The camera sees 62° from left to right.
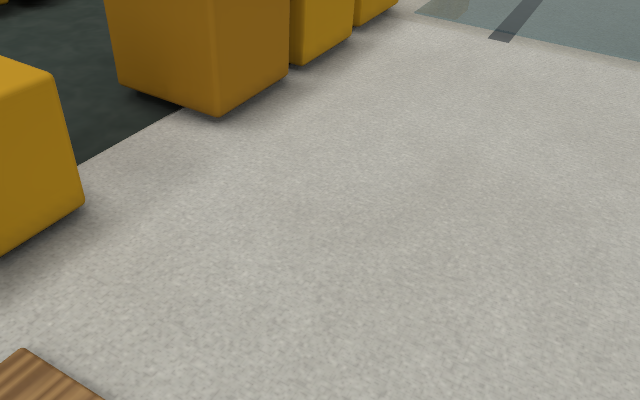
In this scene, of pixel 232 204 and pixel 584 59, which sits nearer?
pixel 232 204

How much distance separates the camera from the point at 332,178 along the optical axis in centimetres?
72.9

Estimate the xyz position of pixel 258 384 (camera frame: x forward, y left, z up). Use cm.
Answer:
(46.6, 5.4, -16.1)

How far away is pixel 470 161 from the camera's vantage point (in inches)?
30.86

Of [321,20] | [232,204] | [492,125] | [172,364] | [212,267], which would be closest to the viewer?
[172,364]

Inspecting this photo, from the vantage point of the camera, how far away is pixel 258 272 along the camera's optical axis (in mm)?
577

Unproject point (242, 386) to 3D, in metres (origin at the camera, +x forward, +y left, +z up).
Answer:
(0.464, 0.067, -0.162)

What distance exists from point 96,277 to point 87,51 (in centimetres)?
66.6

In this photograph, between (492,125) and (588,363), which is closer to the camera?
(588,363)

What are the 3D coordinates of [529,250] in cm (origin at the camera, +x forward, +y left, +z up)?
(63.0, -24.8, -6.0)

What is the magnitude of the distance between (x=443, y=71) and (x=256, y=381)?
773 mm

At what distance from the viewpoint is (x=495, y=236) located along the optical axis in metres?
0.648

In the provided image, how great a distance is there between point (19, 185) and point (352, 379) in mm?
386

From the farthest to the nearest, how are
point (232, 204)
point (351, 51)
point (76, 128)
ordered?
point (351, 51), point (76, 128), point (232, 204)

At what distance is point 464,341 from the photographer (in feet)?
1.695

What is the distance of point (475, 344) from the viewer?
20.25 inches

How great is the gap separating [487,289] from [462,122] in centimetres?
38.4

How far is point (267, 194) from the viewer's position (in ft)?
2.268

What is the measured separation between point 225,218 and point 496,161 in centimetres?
40.9

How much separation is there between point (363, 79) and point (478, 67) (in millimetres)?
254

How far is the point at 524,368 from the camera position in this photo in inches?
19.49

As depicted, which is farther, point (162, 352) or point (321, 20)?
point (321, 20)

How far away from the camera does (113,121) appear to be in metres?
0.841
